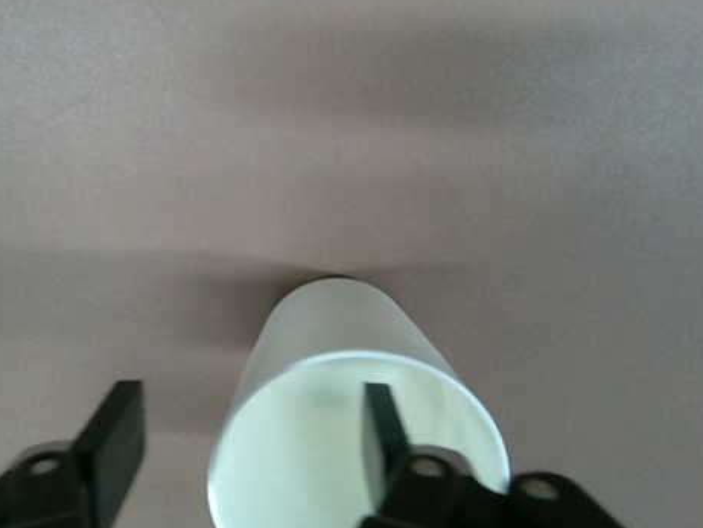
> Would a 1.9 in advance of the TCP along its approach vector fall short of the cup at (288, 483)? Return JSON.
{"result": false}
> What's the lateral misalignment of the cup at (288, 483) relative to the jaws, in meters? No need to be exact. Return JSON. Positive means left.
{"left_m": -0.01}
